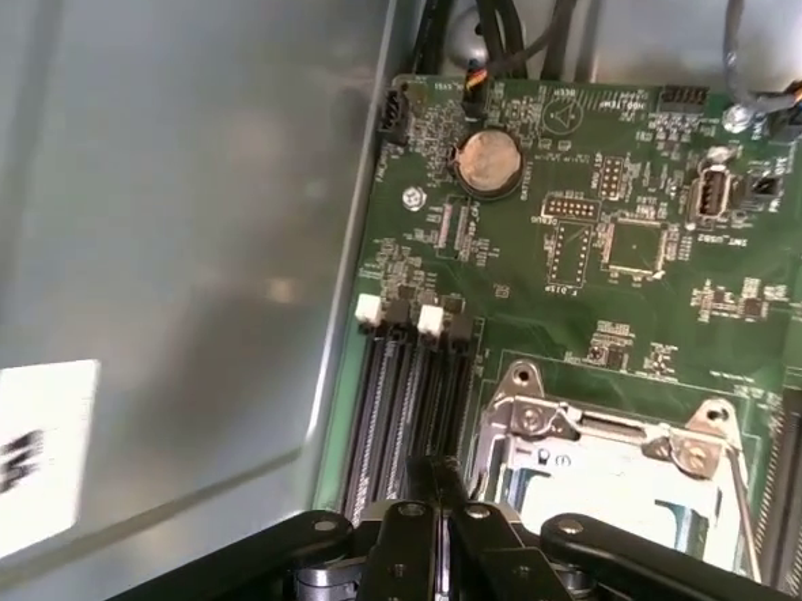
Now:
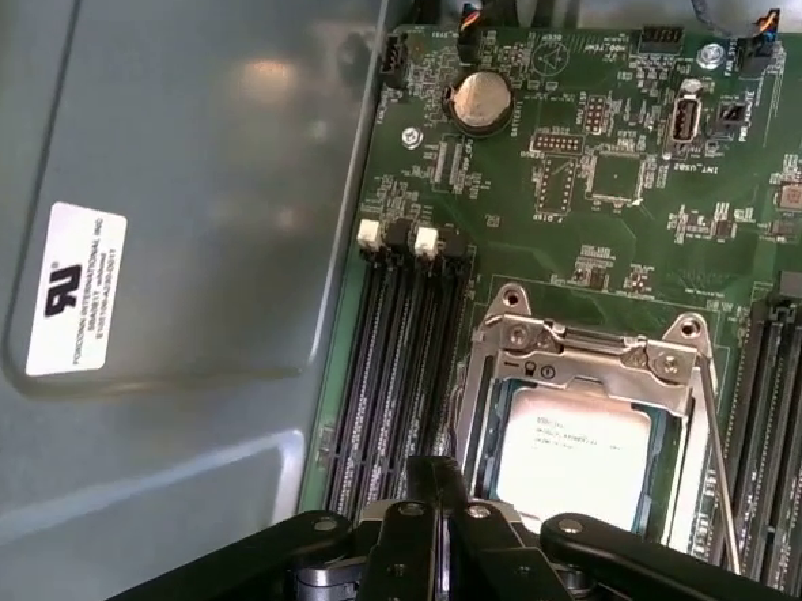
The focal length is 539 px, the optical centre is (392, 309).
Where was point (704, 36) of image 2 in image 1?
[731, 96]
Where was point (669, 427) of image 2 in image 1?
[695, 525]
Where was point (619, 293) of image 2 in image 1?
[639, 373]
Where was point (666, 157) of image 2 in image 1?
[690, 227]
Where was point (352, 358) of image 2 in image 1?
[352, 436]
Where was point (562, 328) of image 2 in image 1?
[578, 413]
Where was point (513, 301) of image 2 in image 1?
[524, 379]
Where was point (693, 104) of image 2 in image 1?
[721, 176]
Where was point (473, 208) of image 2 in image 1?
[481, 277]
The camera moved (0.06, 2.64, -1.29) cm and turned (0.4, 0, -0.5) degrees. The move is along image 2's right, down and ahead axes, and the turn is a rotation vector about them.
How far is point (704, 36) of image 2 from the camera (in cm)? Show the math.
Same point in image 1: (731, 96)
Lens distortion: small
With the camera's turn undone = (731, 96) rotated by (-0.4, 0, 0.5) degrees = (732, 103)
Disparity in y = 103 - 36 = 67 px
Pixels from centre = 103 - 309 = -206 px
Depth = (focal length · move down - pixels from centre · move ahead) / disparity = (539 · 2.64 - (-206) · (-1.29)) / 67 = (1422.96 - 265.74) / 67 = 1157.22 / 67 = 17.3 cm
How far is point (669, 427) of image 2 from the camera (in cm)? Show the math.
Same point in image 1: (695, 525)
Lens distortion: small
With the camera's turn undone = (695, 525) rotated by (-0.4, 0, 0.5) degrees = (694, 532)
Disparity in y = 532 - 427 = 105 px
Pixels from centre = 532 - 309 = 223 px
Depth = (focal length · move down - pixels from centre · move ahead) / disparity = (539 · 2.64 - 223 · (-1.29)) / 105 = (1422.96 - (-287.67)) / 105 = 1710.63 / 105 = 16.3 cm
